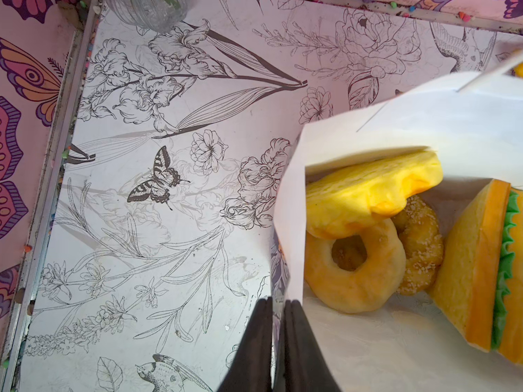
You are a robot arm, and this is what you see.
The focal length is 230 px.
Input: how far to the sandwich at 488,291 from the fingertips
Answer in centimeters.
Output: 19.1cm
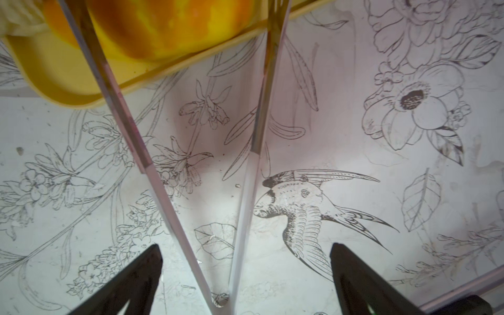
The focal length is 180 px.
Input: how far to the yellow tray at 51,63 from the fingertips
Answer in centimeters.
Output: 18.3cm
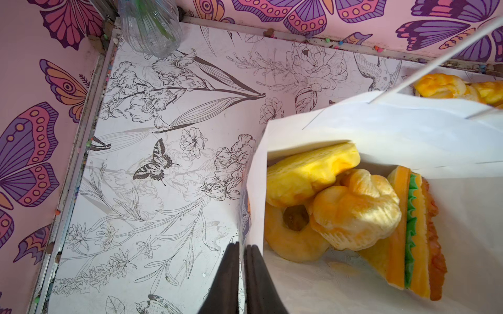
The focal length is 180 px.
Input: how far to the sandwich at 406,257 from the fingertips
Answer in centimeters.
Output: 17.5cm
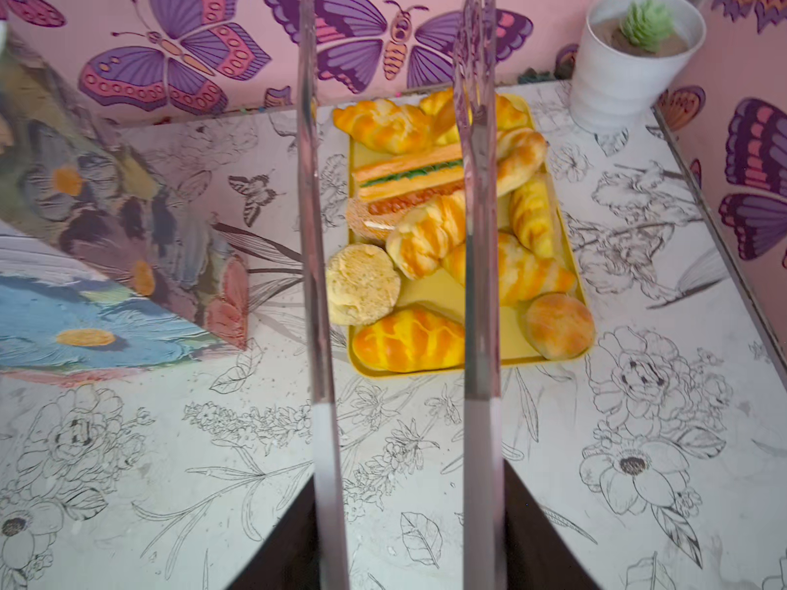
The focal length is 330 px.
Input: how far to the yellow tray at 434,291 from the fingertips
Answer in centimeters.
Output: 30.3cm
